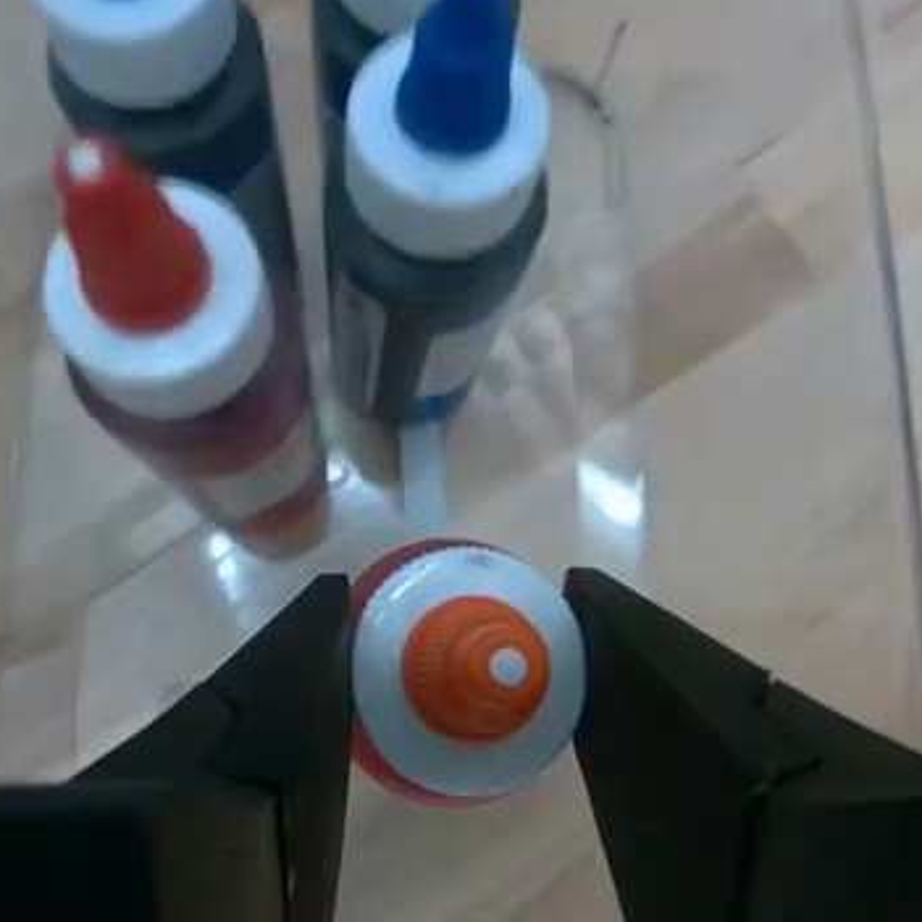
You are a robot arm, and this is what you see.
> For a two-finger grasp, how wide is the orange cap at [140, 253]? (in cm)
Looks like 1.1 cm.
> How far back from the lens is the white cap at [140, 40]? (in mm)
115 mm.
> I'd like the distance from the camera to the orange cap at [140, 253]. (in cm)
Approximately 9.0 cm.
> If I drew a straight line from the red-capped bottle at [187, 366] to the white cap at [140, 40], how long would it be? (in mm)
Straight line: 49 mm.
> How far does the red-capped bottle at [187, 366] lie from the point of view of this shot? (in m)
Around 0.102 m.
